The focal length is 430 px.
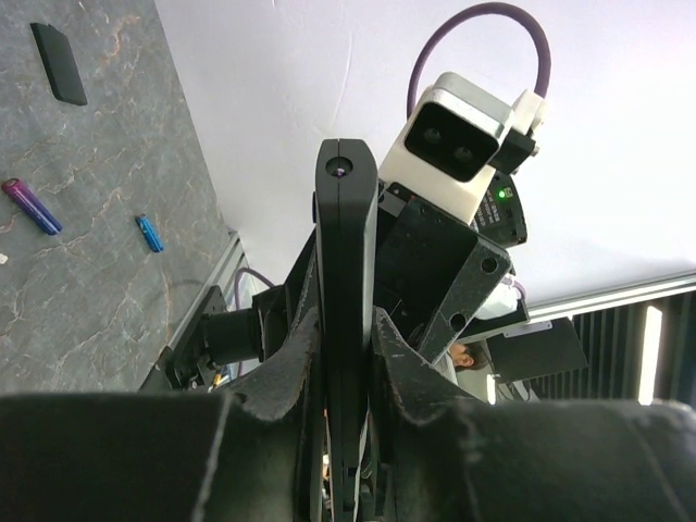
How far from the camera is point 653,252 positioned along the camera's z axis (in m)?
0.860

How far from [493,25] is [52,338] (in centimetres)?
73.5

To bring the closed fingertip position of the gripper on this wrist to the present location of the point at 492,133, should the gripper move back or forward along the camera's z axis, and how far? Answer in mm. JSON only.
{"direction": "forward", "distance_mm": 47}

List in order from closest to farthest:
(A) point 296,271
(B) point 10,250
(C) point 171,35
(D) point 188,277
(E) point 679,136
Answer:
1. (A) point 296,271
2. (B) point 10,250
3. (D) point 188,277
4. (C) point 171,35
5. (E) point 679,136

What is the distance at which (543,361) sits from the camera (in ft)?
3.315

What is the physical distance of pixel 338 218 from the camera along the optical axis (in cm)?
8.1

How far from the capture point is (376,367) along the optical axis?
95 mm

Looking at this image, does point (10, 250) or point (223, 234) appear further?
point (223, 234)

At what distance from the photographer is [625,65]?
0.712 meters

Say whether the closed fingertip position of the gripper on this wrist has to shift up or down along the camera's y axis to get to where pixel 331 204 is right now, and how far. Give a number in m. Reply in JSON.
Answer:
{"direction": "up", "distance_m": 0.030}

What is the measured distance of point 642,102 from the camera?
73.7cm

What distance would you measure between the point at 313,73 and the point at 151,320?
478 mm

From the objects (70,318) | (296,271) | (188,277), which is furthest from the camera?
(188,277)

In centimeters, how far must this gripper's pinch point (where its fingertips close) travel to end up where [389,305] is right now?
8.9

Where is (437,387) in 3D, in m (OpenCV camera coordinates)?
(0.015, 0.023, 0.079)

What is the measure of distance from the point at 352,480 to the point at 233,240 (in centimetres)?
64.9

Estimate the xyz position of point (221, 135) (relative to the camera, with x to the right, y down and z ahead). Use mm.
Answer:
(-224, -212, 712)

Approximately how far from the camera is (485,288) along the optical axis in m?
0.211

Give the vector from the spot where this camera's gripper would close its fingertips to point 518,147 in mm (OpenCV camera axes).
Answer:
(83, -76, 60)

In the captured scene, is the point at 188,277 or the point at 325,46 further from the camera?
the point at 325,46

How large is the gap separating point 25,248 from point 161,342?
0.588 feet

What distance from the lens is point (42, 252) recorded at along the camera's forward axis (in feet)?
0.941

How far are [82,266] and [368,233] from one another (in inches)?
12.62

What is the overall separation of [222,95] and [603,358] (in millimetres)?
3595

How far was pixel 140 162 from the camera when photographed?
18.08 inches

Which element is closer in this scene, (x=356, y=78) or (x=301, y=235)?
(x=356, y=78)

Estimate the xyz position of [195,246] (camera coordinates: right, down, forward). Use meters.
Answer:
(-0.213, -0.021, 0.568)
